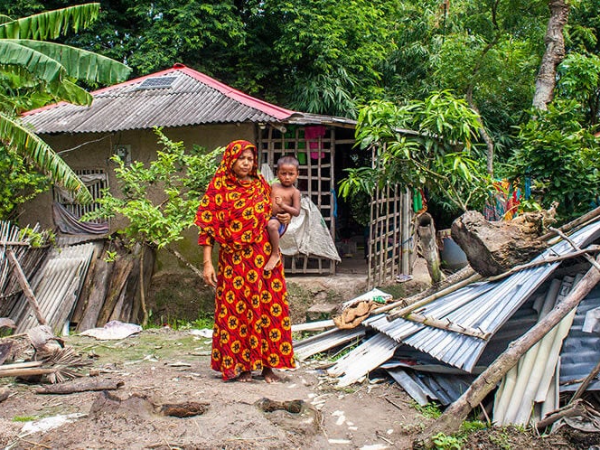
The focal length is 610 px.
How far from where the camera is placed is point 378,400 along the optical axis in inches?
179

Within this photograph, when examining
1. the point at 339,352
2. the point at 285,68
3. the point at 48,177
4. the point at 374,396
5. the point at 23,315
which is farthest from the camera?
the point at 285,68

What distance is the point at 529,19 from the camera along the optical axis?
14351mm

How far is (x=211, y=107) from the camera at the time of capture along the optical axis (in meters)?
9.41

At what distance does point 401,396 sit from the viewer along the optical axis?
15.1ft

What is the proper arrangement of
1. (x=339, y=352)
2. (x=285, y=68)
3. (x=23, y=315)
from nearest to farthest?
(x=339, y=352), (x=23, y=315), (x=285, y=68)

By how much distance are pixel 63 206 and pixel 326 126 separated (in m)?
4.59

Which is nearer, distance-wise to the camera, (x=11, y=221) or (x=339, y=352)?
(x=339, y=352)

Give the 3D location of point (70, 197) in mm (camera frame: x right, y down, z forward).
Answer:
(-3840, -460, 10085)

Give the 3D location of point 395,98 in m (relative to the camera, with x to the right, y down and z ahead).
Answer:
(2.27, -3.01, 14.63)

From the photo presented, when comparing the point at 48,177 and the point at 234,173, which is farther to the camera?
the point at 48,177

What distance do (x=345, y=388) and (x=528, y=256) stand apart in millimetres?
1825

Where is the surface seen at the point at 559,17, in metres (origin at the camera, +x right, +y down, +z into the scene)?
(4.45, -3.56, 10.59)

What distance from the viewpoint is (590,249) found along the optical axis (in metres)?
4.55

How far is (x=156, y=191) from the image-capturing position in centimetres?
971

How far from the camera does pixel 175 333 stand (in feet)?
23.5

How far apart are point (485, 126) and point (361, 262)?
5.05 m

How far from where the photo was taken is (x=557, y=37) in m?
10.5

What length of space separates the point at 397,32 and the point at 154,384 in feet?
42.3

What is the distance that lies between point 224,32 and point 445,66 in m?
5.11

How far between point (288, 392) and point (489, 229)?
82.8 inches

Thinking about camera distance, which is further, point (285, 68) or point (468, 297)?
point (285, 68)

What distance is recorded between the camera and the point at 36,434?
3472 mm
